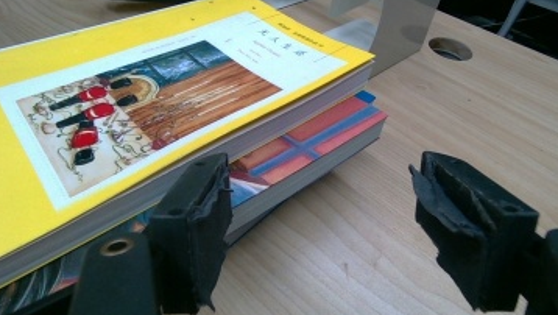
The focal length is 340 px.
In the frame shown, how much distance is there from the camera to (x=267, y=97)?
0.175 m

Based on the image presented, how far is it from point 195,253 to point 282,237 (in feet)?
0.446

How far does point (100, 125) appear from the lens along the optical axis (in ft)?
0.534

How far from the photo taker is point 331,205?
0.220m

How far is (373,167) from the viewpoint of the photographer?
244mm

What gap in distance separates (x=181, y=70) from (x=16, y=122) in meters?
0.081

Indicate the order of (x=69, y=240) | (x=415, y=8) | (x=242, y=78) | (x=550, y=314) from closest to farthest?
(x=550, y=314)
(x=69, y=240)
(x=242, y=78)
(x=415, y=8)

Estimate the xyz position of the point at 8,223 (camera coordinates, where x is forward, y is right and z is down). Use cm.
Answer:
(12.4, -9.6, 2.3)

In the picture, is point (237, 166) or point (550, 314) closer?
point (550, 314)

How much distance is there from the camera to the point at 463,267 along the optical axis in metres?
0.075

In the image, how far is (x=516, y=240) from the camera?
0.066 meters

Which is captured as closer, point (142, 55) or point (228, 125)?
point (228, 125)

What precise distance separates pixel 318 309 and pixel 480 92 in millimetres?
265

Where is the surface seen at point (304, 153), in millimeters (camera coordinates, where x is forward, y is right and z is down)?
(175, 13, -2)

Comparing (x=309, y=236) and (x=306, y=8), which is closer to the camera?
(x=309, y=236)

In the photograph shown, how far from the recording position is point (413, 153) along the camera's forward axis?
0.841 feet

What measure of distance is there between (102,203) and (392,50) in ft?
0.910

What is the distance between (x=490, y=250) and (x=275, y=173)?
10.8cm

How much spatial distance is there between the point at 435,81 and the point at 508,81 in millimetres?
82

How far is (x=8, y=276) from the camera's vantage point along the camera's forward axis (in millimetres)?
124

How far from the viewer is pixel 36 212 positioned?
0.127 m

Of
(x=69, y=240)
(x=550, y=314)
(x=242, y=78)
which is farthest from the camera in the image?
(x=242, y=78)

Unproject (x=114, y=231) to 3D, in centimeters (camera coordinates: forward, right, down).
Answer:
(14.4, -6.8, 3.1)
